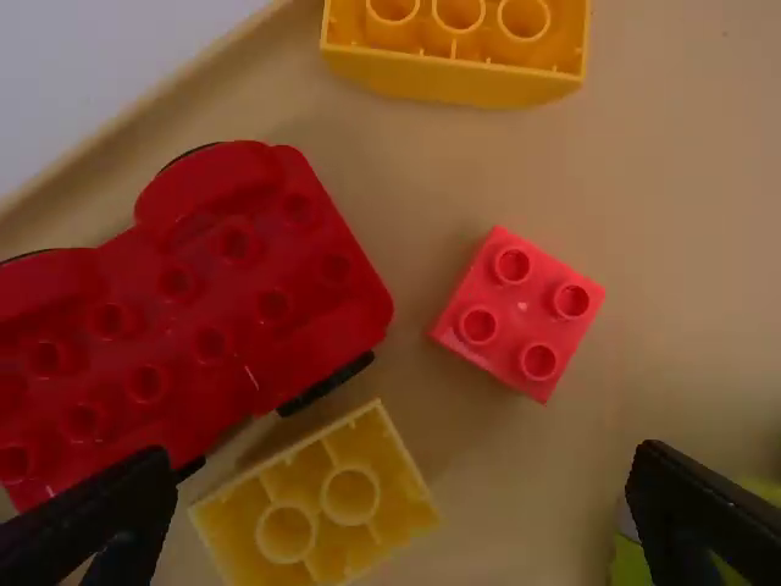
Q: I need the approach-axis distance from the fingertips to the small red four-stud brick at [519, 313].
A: 32 millimetres
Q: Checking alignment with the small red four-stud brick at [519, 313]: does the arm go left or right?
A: right
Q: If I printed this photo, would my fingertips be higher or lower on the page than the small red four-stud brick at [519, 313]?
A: lower
